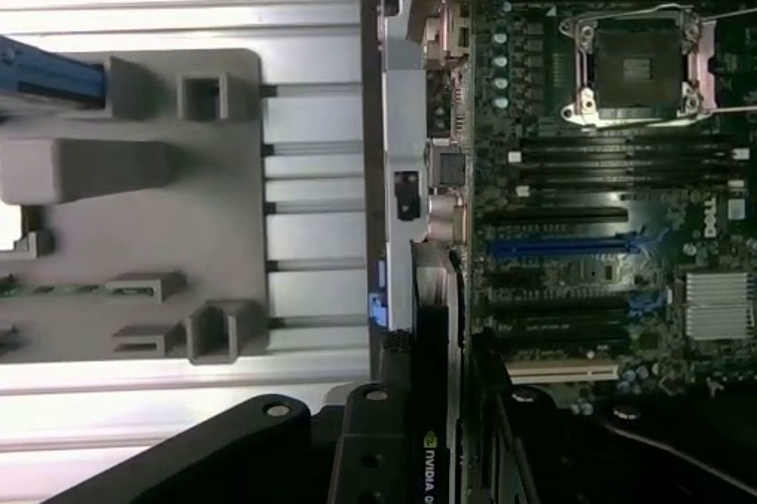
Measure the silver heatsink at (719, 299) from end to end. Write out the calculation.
Real size ≈ 4.4 cm
Endpoints: (719, 274), (719, 339)
Size in pixels = 339 - 274 = 65 px
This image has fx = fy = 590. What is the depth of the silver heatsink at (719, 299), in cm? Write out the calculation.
Depth = focal length × real size / size in pixels = 590 × 4.4 / 65 = 39.9 cm
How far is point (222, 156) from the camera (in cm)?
39.5
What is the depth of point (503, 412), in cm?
10.2
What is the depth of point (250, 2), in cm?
39.5
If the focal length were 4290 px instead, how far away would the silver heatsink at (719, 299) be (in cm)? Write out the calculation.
Depth = focal length × real size / size in pixels = 4290 × 4.4 / 65 = 290.4 cm
